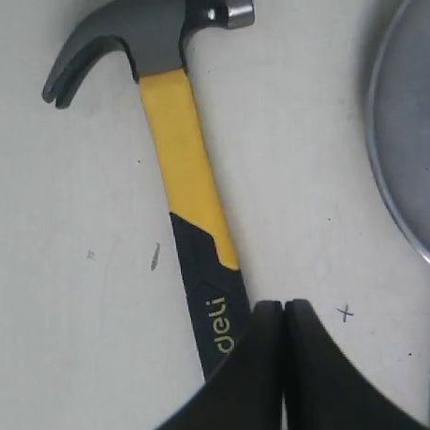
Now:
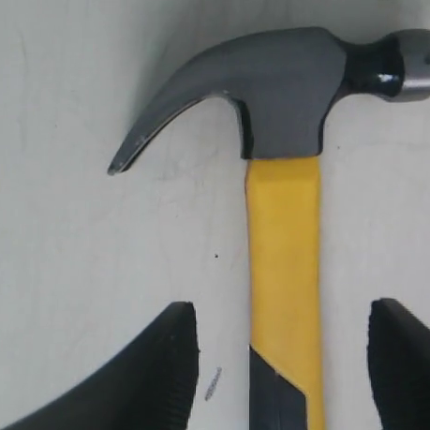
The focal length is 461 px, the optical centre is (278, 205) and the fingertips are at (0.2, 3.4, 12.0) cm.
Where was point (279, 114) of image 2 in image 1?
[148, 42]
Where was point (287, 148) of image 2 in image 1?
[160, 65]
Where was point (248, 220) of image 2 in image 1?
[147, 120]
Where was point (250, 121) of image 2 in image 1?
[130, 51]
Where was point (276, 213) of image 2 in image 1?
[163, 110]
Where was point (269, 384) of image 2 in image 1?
[184, 233]
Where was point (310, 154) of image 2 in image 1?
[177, 66]
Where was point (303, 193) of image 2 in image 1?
[179, 94]
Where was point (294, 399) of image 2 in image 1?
[205, 240]
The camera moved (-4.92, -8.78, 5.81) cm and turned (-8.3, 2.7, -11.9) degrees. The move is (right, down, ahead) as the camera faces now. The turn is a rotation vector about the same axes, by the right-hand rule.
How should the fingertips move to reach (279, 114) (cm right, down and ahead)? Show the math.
Same point in image 1: (148, 42)
Lens distortion: small
Without the rotation = (148, 42) rotated by (8.3, -2.7, 11.9) degrees = (161, -69)
Shift in y = -69 − 114 = -183 px
Pixels from centre = -69 − 205 = -274 px
Depth = (focal length × move down − pixels from centre × move ahead) ÷ shift = (461 × (-8.78) − (-274) × 5.81) ÷ (-183) = (-4047.58 − (-1591.94)) ÷ (-183) = -2455.64 ÷ (-183) = 13.4 cm
Right of the camera = (x − centre x) × depth ÷ focal length = (279 − 278) × 13.4 ÷ 461 = 0.0 cm
Down from the camera = (y − centre y) × depth ÷ focal length = (114 − 205) × 13.4 ÷ 461 = -2.6 cm
From the fingertips = (right, down, depth) − fingertips = (0.0, -2.6, 13.4) − (0.2, 3.4, 12.0) = (-0.2, -6.0, 1.4) cm
If I closed now, would that point be between the fingertips? no
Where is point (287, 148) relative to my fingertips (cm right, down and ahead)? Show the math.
Same point in image 1: (160, 65)
Lens distortion: small
Without the rotation = (160, 65) rotated by (8.3, -2.7, 11.9) degrees = (170, -40)
Shift in y = -40 − 148 = -188 px
Pixels from centre = -40 − 205 = -245 px
Depth = (focal length × move down − pixels from centre × move ahead) ÷ shift = (461 × (-8.78) − (-245) × 5.81) ÷ (-188) = (-4047.58 − (-1423.45)) ÷ (-188) = -2624.13 ÷ (-188) = 14.0 cm
Right of the camera = (x − centre x) × depth ÷ focal length = (287 − 278) × 14.0 ÷ 461 = 0.3 cm
Down from the camera = (y − centre y) × depth ÷ focal length = (148 − 205) × 14.0 ÷ 461 = -1.7 cm
From the fingertips = (right, down, depth) − fingertips = (0.3, -1.7, 14.0) − (0.2, 3.4, 12.0) = (0.1, -5.1, 2.0) cm
If I closed now, would that point be between the fingertips? no
